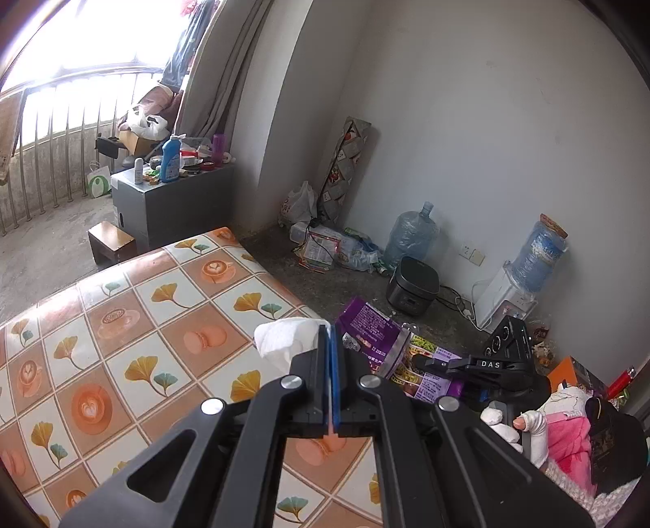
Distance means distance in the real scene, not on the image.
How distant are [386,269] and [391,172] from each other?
2.050 feet

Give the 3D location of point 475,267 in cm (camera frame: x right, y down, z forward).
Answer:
(98.6, -4.1, 143.0)

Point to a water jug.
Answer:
(410, 236)

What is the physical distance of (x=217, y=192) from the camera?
1.121 meters

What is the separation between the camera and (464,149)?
1.176 m

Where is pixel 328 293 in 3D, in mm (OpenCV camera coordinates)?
(14, 95, 1190)

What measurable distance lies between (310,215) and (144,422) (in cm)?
145.2

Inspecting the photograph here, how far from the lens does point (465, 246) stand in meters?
1.417

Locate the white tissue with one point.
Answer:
[287, 339]

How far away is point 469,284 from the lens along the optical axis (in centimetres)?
149.6

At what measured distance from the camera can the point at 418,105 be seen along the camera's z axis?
1180 millimetres

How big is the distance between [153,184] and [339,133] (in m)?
1.194

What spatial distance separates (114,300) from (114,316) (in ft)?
0.110

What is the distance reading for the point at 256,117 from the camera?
1.078 meters

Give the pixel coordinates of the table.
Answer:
[122,345]

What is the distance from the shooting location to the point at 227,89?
1.009 metres

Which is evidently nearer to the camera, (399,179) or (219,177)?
(219,177)

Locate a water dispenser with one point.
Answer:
(512, 288)

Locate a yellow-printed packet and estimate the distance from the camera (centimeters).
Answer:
(436,388), 24.8 centimeters

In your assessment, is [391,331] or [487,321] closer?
[391,331]

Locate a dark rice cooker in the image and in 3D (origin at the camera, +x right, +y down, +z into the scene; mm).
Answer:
(412,286), at (407, 64, 1112)

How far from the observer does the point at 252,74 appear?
38.33 inches

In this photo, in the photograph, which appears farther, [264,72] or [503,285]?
[503,285]
